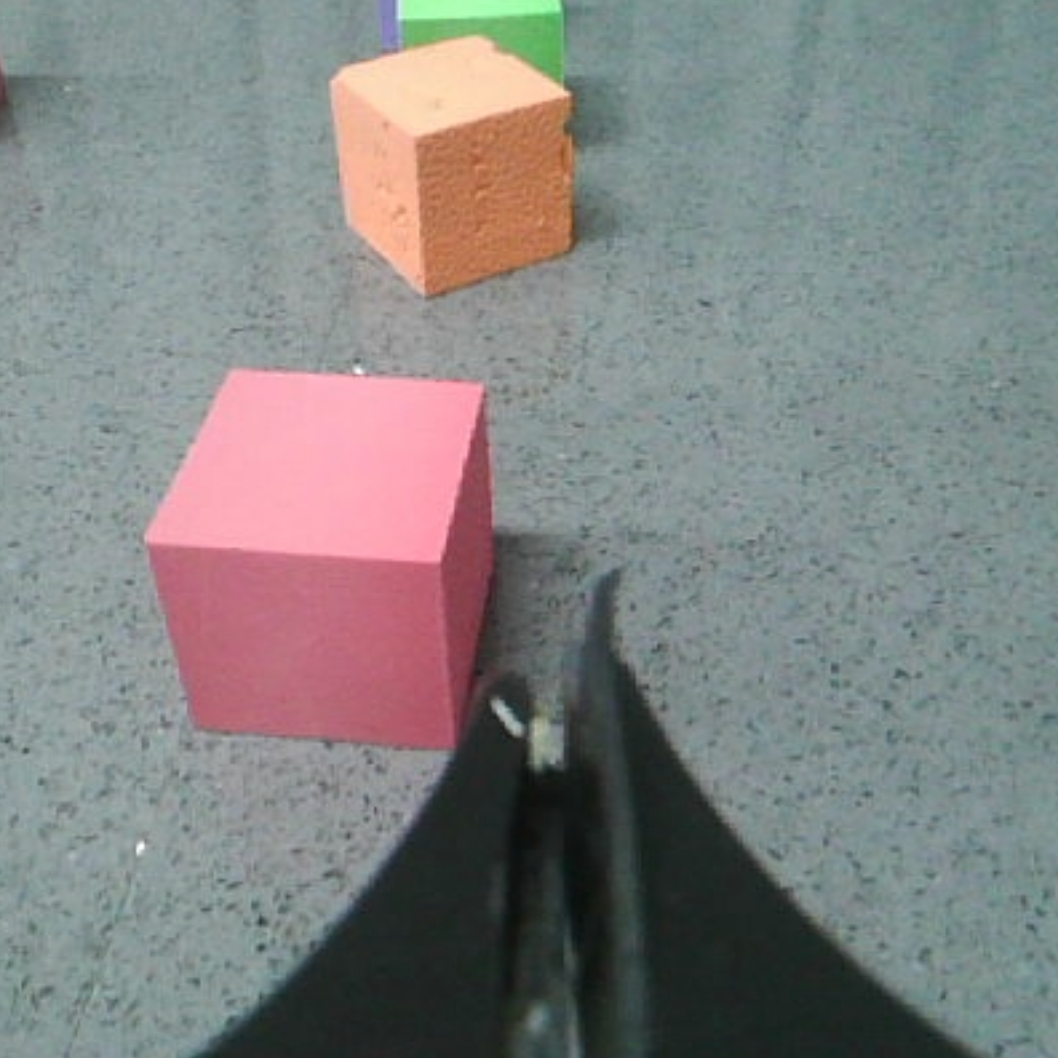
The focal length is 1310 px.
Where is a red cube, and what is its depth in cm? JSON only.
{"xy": [319, 543], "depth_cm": 26.7}
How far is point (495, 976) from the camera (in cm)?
7.1
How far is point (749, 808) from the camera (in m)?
0.285
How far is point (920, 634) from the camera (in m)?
0.323
